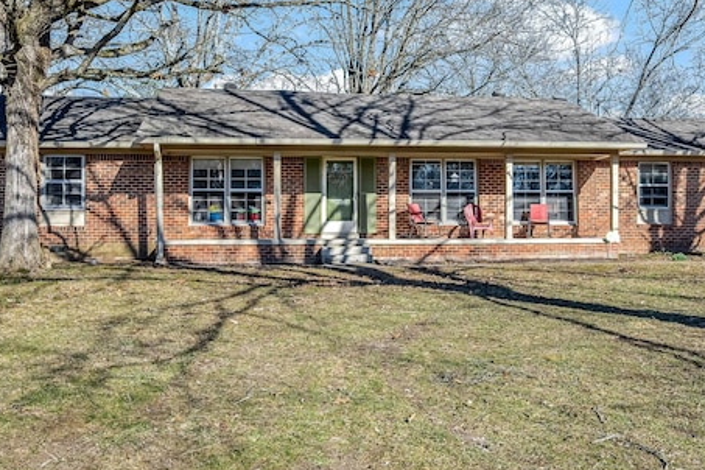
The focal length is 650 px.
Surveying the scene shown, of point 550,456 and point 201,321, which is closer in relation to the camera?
point 550,456

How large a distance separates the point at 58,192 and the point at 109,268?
10.6 feet

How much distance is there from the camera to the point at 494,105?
56.8 feet

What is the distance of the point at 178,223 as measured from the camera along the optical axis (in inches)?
573

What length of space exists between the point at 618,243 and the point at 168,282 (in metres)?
10.4

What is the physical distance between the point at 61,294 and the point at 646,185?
46.2 feet

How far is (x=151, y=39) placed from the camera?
40.6 feet

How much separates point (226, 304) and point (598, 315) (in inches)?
193

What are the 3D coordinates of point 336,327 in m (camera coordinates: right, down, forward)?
(-0.17, 1.05, 7.48)

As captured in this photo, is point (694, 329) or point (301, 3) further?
point (301, 3)

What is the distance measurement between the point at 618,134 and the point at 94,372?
12.9m

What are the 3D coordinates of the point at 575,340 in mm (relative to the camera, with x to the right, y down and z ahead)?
(2319, 1089, 6738)

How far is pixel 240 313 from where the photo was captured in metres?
8.28

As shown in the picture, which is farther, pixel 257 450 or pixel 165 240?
pixel 165 240

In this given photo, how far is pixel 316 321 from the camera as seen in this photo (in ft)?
25.6

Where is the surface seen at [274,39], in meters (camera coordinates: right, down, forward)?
(-1.46, -3.67, 11.95)

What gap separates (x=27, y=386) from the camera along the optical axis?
528 centimetres

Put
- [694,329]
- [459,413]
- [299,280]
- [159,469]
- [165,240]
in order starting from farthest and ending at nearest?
[165,240]
[299,280]
[694,329]
[459,413]
[159,469]

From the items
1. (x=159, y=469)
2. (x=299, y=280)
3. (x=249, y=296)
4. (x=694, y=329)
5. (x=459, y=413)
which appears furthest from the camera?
(x=299, y=280)

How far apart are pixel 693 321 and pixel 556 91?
27.4m

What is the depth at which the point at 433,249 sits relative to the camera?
1475cm

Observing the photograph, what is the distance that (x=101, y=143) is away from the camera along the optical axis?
14.1m

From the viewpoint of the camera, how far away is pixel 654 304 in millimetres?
8960
